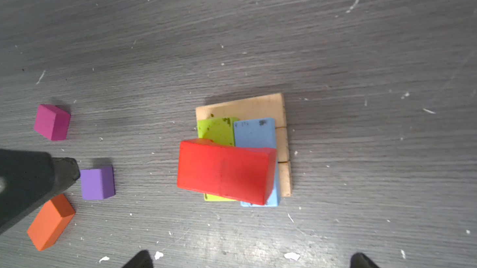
With y measured upward from the image's bottom edge, is the y of the orange block at (56, 214) less than the y of the red block at (230, 172)?
yes
Nudge the lime green rectangular block at (215, 130) a little leftward in the picture: are the orange block at (56, 214) and the lime green rectangular block at (215, 130) then further apart or closer together?
closer together
If the orange block at (56, 214) switched sides relative to the gripper, would it end up on the camera's right?
yes
With depth measured from the camera, does `depth(the light blue rectangular block at (254, 132)) > depth(the orange block at (56, 214))` hold?
no
